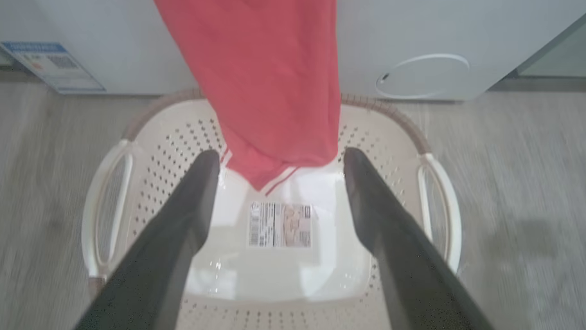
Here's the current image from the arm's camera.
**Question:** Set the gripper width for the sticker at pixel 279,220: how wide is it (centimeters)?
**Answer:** 6.0 centimeters

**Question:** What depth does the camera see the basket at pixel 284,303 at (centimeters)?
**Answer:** 39.2 centimeters

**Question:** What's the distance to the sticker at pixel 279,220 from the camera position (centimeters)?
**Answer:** 43.7 centimeters

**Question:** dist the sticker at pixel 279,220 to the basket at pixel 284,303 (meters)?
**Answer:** 0.103 meters

